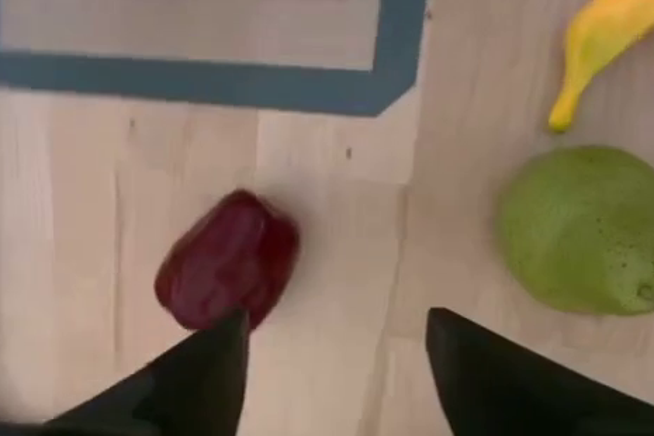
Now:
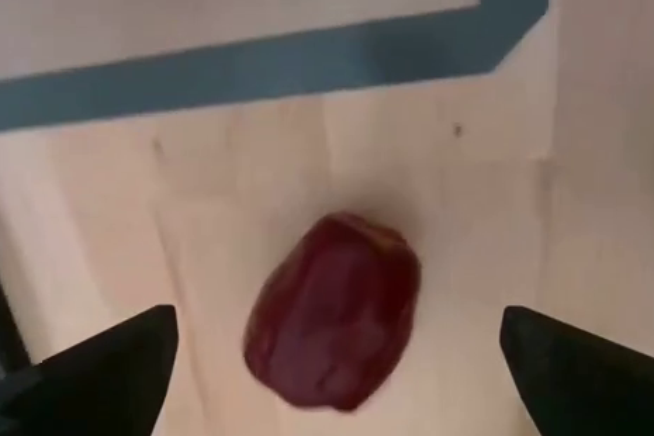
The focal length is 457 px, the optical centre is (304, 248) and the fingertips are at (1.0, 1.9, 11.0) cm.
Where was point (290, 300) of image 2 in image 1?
[197, 241]
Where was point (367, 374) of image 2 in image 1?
[244, 307]
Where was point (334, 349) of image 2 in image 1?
[220, 277]
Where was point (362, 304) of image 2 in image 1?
[248, 249]
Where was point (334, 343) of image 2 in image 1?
[220, 273]
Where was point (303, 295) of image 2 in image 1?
[207, 239]
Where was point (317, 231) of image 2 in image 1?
[229, 197]
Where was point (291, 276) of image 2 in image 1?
[203, 225]
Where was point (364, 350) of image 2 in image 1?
[244, 283]
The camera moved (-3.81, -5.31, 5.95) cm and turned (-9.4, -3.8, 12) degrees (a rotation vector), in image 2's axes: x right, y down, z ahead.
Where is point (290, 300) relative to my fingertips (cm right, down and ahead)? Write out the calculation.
In image 1: (197, 241)
Lens distortion: small
Without the rotation = (197, 241) rotated by (9.4, 3.8, -12) degrees = (220, 186)
Disparity in y = 186 - 300 = -114 px
Pixels from centre = 186 - 248 = -62 px
Depth = (focal length * move down - pixels from centre * move ahead) / disparity = (457 * (-5.31) - (-62) * 5.95) / (-114) = (-2426.67 - (-368.9)) / (-114) = -2057.77 / (-114) = 18.1 cm
Right of the camera = (x - centre x) * depth / focal length = (290 - 304) * 18.1 / 457 = -0.6 cm
Down from the camera = (y - centre y) * depth / focal length = (300 - 248) * 18.1 / 457 = 2.1 cm
From the fingertips = (right, down, depth) - fingertips = (-0.6, 2.1, 18.1) - (1.0, 1.9, 11.0) = (-1.6, 0.2, 7.1) cm
Between the fingers? no
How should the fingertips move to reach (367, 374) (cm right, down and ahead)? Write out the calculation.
In image 1: (244, 307)
Lens distortion: small
Without the rotation = (244, 307) rotated by (9.4, 3.8, -12) degrees = (280, 240)
Disparity in y = 240 - 374 = -134 px
Pixels from centre = 240 - 248 = -8 px
Depth = (focal length * move down - pixels from centre * move ahead) / disparity = (457 * (-5.31) - (-8) * 5.95) / (-134) = (-2426.67 - (-47.6)) / (-134) = -2379.07 / (-134) = 17.8 cm
Right of the camera = (x - centre x) * depth / focal length = (367 - 304) * 17.8 / 457 = 2.5 cm
Down from the camera = (y - centre y) * depth / focal length = (374 - 248) * 17.8 / 457 = 4.9 cm
From the fingertips = (right, down, depth) - fingertips = (2.5, 4.9, 17.8) - (1.0, 1.9, 11.0) = (1.5, 3.0, 6.8) cm
Between the fingers? no
